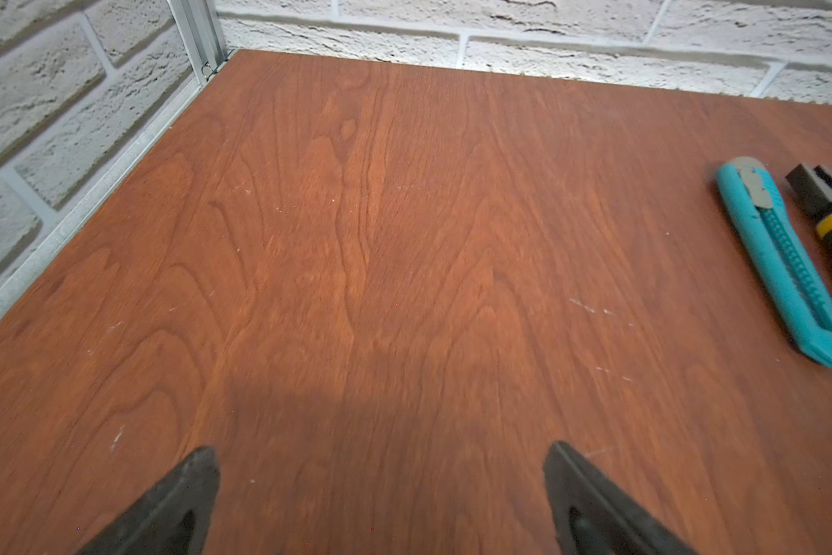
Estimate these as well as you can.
left-right and up-down from the tool axis to the teal utility knife: 248 millimetres to the right / 24 millimetres up
camera range to the teal utility knife: 232 millimetres
